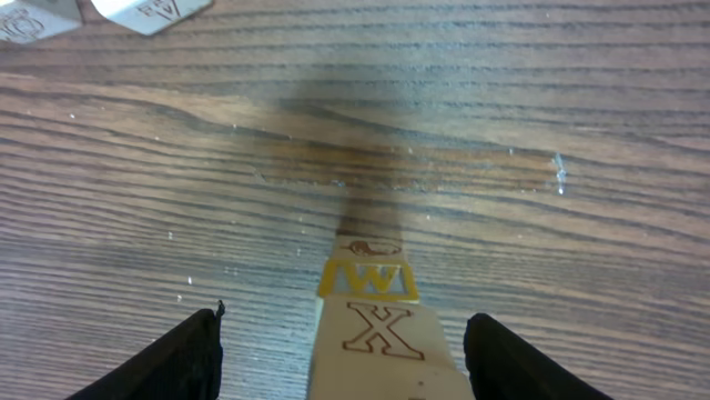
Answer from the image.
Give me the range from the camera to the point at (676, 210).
15.1 cm

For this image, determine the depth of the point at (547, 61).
14.3 cm

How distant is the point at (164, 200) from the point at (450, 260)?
13.1 cm

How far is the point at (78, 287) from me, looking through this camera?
17.1 cm

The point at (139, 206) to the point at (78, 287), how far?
5.3 cm

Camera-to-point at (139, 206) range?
16.1 cm

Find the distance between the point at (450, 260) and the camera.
16.0 cm

